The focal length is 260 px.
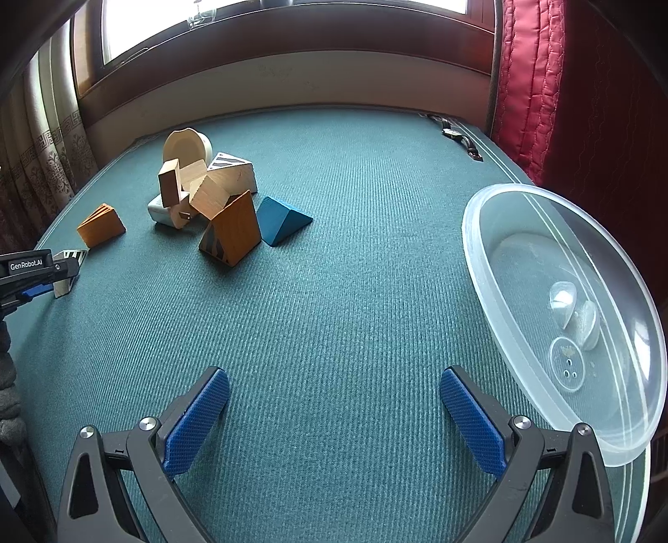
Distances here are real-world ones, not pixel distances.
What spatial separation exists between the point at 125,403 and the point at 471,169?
1.223 feet

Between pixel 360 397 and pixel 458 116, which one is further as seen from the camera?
pixel 458 116

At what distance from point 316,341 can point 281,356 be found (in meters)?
0.019

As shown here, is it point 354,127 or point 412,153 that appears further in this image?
point 354,127

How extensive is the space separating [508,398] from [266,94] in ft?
1.932

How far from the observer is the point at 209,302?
140 mm

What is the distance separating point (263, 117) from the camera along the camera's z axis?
0.368 meters

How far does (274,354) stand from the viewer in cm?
12.2

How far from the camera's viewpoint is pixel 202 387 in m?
0.089

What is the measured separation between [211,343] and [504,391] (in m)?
0.157

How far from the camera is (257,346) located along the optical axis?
4.87 inches

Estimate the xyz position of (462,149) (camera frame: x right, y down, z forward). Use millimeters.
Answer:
(175, -198, 283)

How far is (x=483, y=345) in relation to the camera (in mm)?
122

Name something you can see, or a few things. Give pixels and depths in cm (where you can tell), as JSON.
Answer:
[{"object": "clear plastic bowl", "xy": [501, 259]}, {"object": "wristwatch", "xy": [457, 135], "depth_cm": 29.7}, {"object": "blue wedge", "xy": [279, 219], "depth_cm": 16.2}]

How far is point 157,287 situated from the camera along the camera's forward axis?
146mm

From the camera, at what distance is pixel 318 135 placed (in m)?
0.291

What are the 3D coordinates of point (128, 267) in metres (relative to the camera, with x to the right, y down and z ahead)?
(-0.168, -0.021, 0.159)

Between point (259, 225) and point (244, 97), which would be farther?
point (244, 97)
